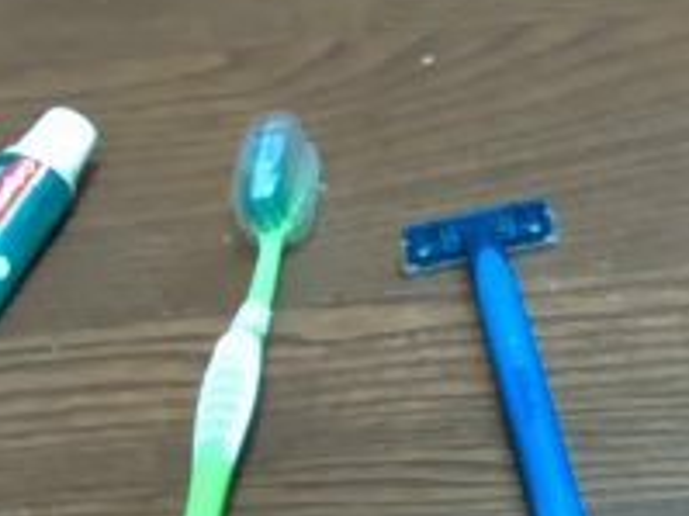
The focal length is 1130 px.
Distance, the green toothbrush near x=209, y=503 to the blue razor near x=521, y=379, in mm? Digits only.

75

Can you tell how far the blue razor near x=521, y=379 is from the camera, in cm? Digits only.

26.2

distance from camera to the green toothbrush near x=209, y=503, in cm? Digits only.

26.3

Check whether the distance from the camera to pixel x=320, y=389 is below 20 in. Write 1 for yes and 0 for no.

1

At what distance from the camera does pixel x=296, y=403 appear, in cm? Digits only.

28.7

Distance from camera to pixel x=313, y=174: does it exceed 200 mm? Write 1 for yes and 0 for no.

1

